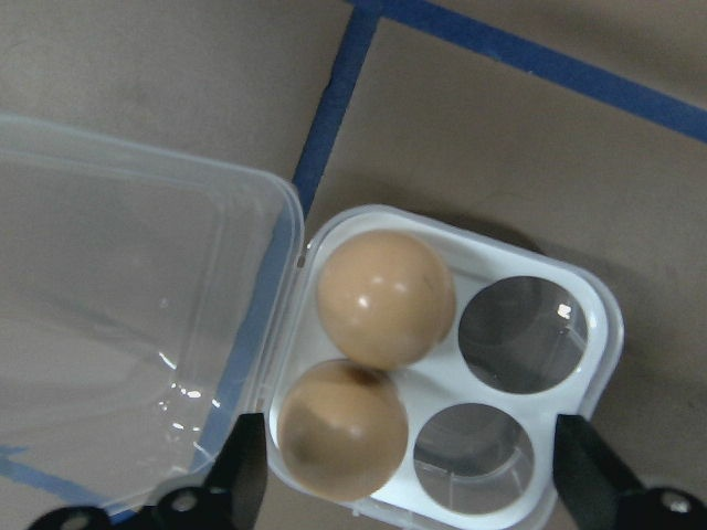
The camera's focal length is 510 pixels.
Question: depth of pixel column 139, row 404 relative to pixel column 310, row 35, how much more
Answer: 1 inch

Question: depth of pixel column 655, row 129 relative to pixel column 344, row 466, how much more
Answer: 1 inch

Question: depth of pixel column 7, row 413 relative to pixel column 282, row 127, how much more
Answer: 1 inch

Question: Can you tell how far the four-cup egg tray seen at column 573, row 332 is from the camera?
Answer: 7 inches

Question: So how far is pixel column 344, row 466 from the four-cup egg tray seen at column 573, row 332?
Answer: 4 inches

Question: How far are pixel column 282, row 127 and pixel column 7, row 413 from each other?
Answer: 7 inches

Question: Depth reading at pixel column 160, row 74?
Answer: 8 inches

